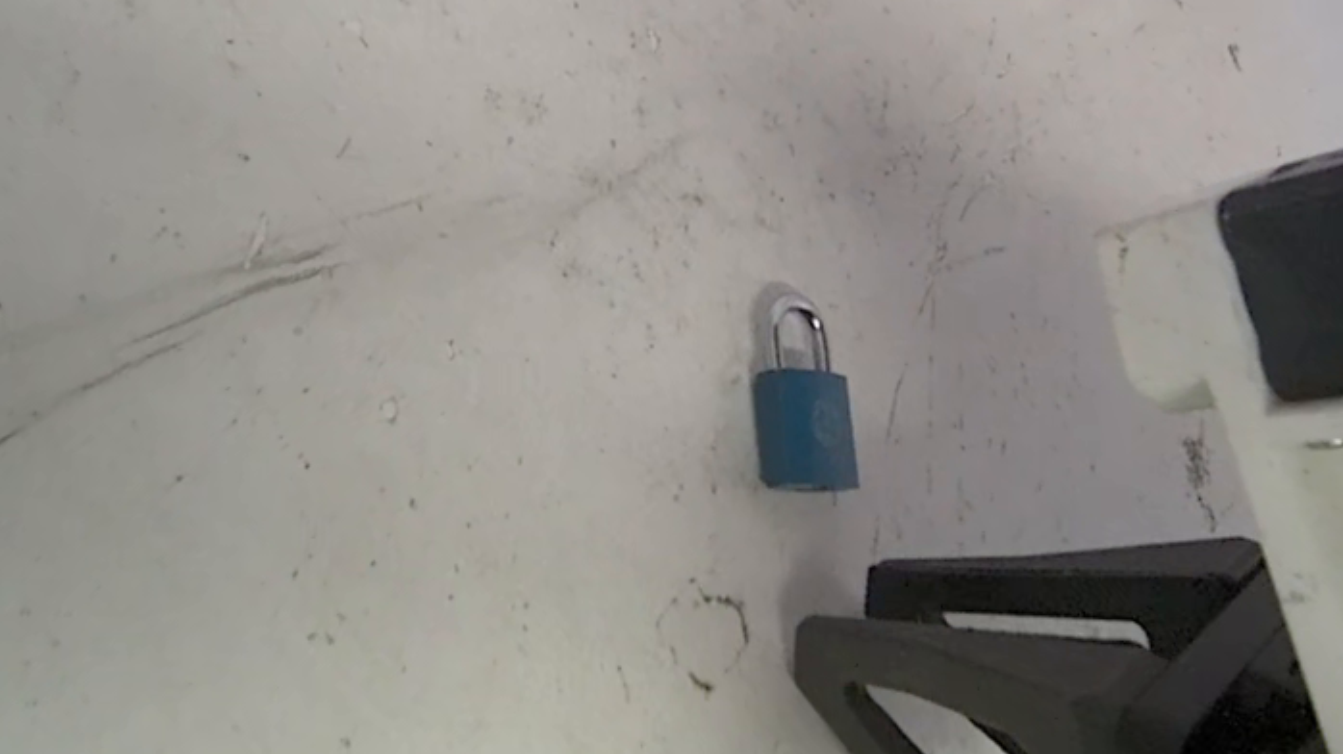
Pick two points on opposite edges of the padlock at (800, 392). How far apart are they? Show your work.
Physical size: about 4.6 cm
Endpoints: (790, 290), (810, 491)
Apparent size = sqrt((810 - 790)^2 + (491 - 290)^2) = 202 px
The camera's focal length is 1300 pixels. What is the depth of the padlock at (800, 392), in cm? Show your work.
Distance from the camera = focal length * physical size / apparent size = 1300 * 4.6 / 202 = 29.6 cm
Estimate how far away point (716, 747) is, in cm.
26.4
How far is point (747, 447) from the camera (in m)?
0.29
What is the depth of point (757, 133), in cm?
31.8
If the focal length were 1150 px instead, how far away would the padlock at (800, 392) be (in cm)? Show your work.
Distance from the camera = focal length * physical size / apparent size = 1150 * 4.6 / 202 = 26.2 cm
